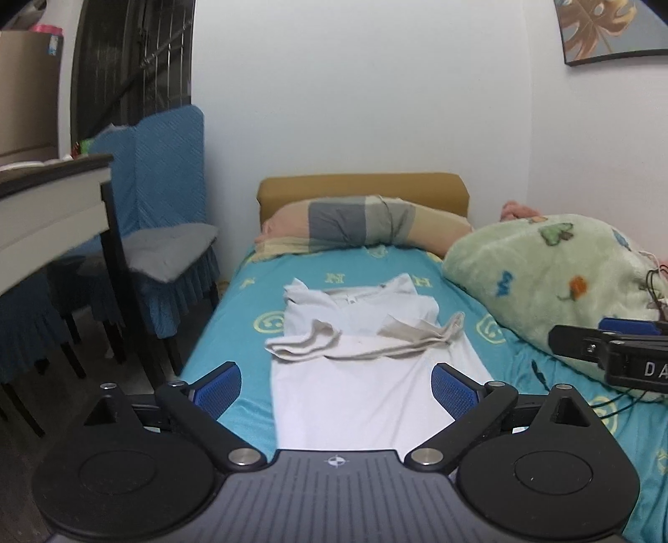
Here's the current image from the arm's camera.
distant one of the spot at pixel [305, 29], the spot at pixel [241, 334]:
spot at pixel [305, 29]
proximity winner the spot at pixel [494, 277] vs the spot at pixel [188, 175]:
spot at pixel [494, 277]
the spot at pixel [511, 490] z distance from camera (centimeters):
4
